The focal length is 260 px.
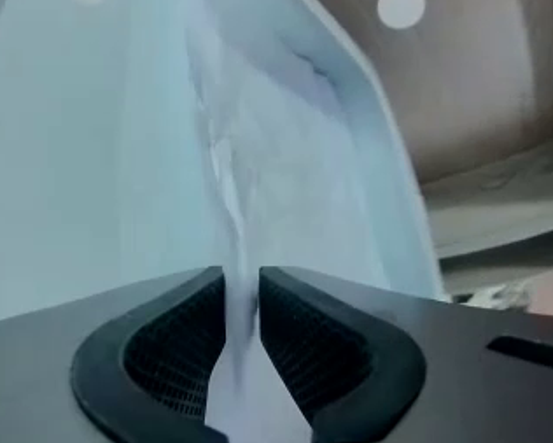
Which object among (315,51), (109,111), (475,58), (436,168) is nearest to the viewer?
(109,111)

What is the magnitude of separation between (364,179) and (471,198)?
26.8 cm

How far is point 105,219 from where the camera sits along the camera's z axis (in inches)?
3.14

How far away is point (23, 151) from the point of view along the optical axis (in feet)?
0.189

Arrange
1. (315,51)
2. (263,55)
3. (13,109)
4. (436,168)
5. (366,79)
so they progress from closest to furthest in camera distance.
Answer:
1. (13,109)
2. (263,55)
3. (315,51)
4. (366,79)
5. (436,168)

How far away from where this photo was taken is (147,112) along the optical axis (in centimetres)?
9.1

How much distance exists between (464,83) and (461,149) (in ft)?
0.401

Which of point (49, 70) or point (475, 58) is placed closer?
point (49, 70)

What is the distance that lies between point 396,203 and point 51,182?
22.3cm

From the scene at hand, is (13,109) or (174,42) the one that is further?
(174,42)

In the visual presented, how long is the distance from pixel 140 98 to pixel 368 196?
0.622 ft

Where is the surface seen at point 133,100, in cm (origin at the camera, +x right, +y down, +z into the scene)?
(-5.6, -4.6, 8.7)

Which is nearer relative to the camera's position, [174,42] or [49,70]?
[49,70]

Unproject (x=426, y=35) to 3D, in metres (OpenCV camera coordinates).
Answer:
(0.167, -0.180, 0.219)

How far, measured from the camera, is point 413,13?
199mm

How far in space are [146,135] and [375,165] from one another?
187 millimetres

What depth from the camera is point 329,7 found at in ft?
0.676

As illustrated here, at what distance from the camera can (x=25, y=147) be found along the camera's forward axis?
0.058m

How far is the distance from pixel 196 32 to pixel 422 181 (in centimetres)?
43.3

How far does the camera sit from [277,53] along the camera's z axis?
0.156m

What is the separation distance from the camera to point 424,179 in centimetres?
42.8

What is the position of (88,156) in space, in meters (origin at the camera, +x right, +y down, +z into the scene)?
(-0.064, -0.019, 0.074)

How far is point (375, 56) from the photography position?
0.250m
